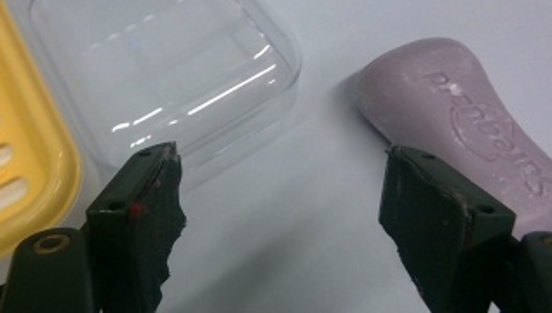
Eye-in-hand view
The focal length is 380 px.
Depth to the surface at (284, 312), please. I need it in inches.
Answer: The camera is 5.6 in from the surface at (284, 312).
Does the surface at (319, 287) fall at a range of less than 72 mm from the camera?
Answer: No.
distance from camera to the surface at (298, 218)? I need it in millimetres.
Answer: 155 mm from the camera.
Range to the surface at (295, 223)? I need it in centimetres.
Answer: About 15.4 cm.
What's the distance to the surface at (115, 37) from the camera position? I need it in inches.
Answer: 7.1 in from the camera.
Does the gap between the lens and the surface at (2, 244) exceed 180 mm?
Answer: No.
